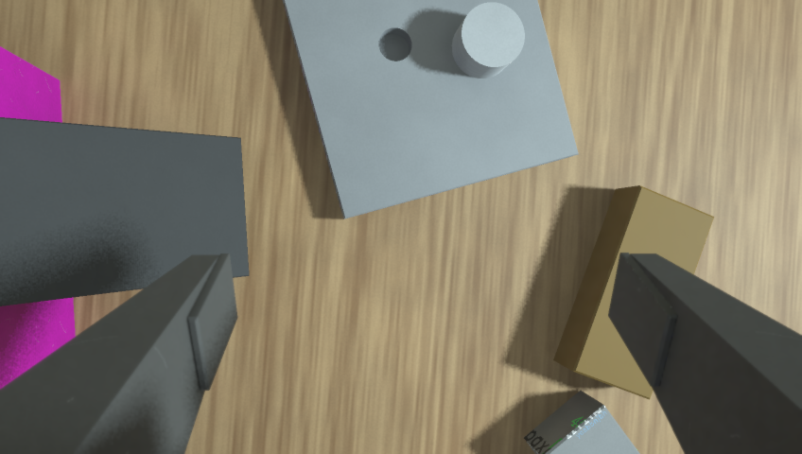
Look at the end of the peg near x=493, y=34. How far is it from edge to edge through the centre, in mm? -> 26
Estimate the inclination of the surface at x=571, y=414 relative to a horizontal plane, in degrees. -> 90
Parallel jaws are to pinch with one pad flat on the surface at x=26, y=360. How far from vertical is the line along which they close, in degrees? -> 90
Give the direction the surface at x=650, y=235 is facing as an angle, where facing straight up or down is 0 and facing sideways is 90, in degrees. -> 0
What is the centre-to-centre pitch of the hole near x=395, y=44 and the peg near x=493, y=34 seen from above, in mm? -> 37
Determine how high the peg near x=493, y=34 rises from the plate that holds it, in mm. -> 18
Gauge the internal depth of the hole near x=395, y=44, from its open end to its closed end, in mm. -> 8
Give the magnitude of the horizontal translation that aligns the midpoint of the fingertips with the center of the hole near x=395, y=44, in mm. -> 89
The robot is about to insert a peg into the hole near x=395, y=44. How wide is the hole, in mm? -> 14
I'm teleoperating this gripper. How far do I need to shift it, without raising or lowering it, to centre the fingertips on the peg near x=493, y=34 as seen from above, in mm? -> 99
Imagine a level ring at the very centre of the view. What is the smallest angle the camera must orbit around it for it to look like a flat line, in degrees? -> 82
